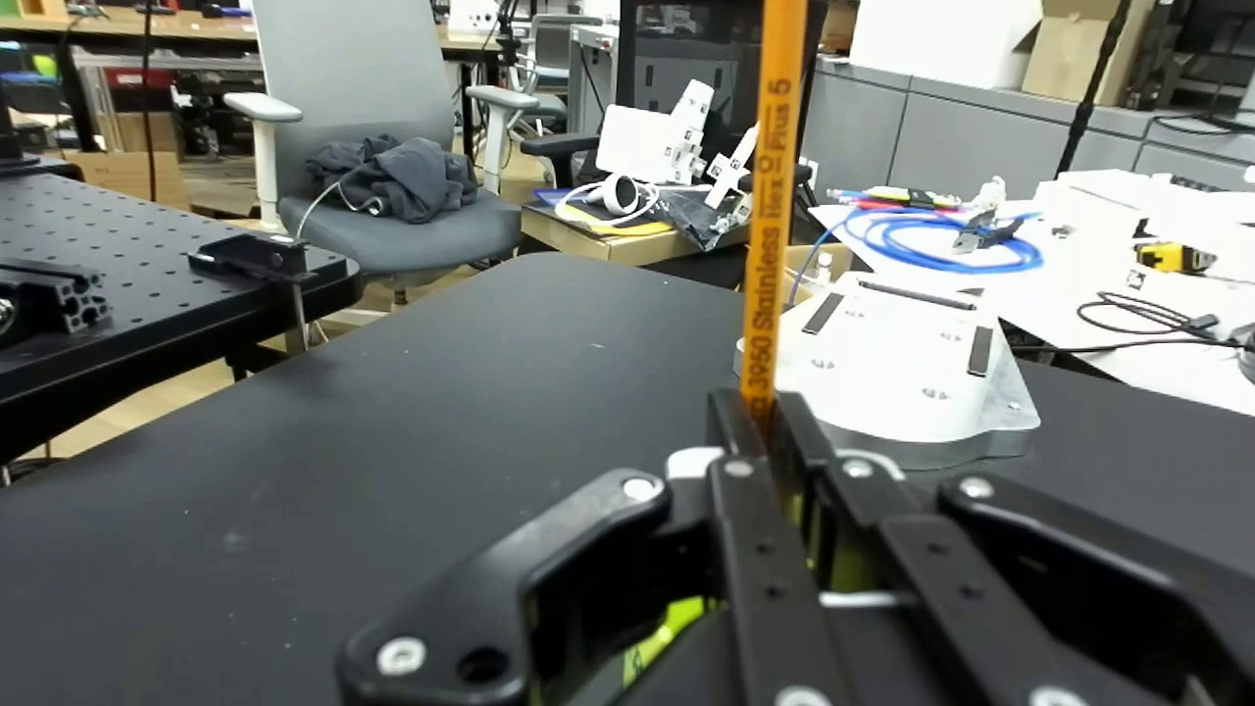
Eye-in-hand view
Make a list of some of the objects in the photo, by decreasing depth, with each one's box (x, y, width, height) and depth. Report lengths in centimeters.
cardboard box: [117, 113, 65, 42], 348.9 cm
cardboard box: [65, 152, 125, 59], 208.6 cm
cardboard box: [1022, 0, 133, 106], 197.8 cm
black cable: [1056, 0, 75, 176], 178.1 cm
gray office chair: [225, 0, 296, 303], 174.4 cm
dark gray jacket: [307, 134, 171, 90], 161.0 cm
blue cable: [788, 208, 255, 98], 86.4 cm
black cable: [1076, 291, 123, 44], 69.0 cm
black perforated table: [0, 175, 363, 287], 44.7 cm
yellow tape measure: [740, 0, 67, 435], 16.1 cm

